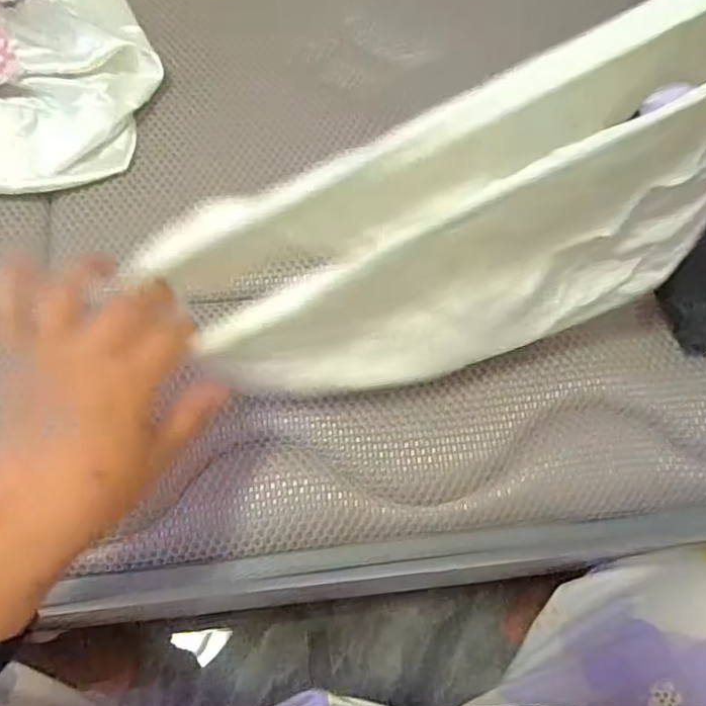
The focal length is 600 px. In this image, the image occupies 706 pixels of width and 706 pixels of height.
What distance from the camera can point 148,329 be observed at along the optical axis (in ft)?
0.92

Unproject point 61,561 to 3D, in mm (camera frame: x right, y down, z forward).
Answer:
(-118, 84, 231)

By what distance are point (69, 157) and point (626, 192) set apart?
38.0 centimetres

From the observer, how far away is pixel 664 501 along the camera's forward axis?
0.41m

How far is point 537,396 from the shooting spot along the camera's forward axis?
0.41m

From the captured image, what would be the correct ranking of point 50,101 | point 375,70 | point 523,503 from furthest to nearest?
1. point 375,70
2. point 50,101
3. point 523,503

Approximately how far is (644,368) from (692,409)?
4.1 cm

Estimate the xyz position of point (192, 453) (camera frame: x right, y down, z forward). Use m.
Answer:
(-0.101, 0.064, 0.367)

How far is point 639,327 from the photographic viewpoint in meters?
0.43

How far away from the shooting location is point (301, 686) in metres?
0.77

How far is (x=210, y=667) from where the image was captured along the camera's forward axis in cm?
76.4

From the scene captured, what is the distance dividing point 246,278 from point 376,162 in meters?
0.09

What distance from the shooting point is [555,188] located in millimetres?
306

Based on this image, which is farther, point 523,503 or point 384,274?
point 523,503

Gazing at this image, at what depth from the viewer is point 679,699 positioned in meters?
0.39

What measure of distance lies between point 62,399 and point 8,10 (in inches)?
16.81

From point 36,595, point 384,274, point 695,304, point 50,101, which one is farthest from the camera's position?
point 50,101

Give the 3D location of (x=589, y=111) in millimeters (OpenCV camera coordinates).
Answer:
(112, -114, 300)

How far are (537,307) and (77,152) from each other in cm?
35.0

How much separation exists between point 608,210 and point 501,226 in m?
0.06

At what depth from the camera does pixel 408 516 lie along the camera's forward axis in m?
0.38
